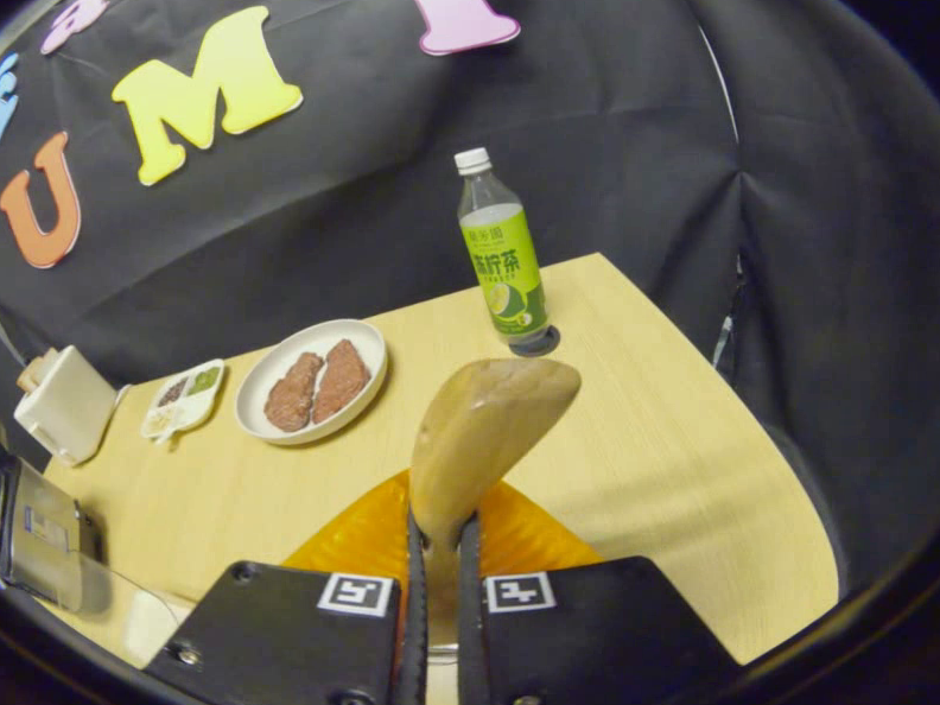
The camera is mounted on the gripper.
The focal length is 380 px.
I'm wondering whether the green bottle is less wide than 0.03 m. no
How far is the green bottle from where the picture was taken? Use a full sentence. The distance from the camera to the green bottle comes out to 0.309 m.
